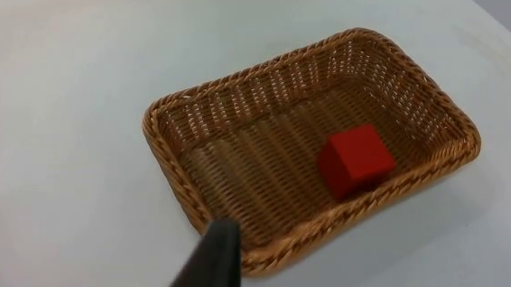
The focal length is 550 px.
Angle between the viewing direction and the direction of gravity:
37°
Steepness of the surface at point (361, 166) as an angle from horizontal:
3°
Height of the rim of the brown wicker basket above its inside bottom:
5.6 centimetres
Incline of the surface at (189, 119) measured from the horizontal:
75°
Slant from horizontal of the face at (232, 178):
1°
